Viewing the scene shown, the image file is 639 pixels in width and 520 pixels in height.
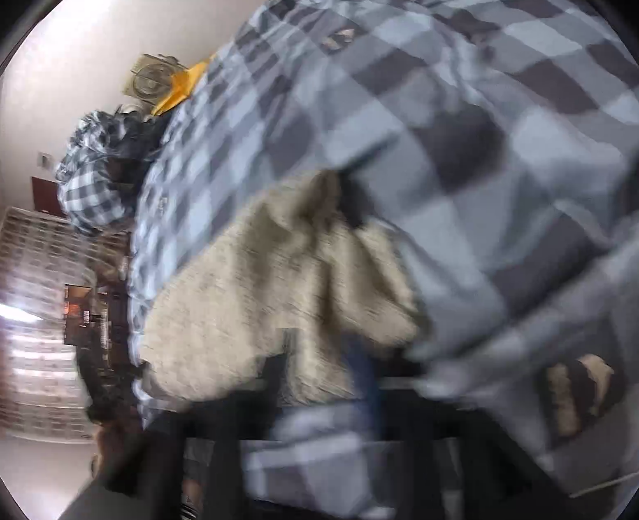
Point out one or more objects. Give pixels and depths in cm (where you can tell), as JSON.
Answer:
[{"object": "bedcover", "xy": [465, 156], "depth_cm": 15.3}, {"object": "cloth", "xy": [259, 288]}]

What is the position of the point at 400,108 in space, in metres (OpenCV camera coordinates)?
(0.074, -0.140, 0.195)

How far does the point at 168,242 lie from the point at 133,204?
1163mm

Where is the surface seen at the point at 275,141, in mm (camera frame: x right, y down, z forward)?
(-57, -153, 297)

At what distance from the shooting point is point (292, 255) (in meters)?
0.190

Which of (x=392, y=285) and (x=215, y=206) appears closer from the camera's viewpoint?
(x=392, y=285)

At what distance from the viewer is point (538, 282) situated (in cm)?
11.3

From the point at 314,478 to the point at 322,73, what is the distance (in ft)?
1.543

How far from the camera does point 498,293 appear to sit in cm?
12.9

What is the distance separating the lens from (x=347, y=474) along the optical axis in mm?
160

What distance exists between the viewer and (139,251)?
68.8cm

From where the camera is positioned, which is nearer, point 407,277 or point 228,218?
point 407,277

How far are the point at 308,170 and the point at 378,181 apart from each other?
0.082m

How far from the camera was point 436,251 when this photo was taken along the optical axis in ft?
0.528

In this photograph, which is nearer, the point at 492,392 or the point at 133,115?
the point at 492,392

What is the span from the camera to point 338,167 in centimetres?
22.2

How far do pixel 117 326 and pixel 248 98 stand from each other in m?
2.304

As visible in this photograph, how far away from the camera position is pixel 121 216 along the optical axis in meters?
1.182
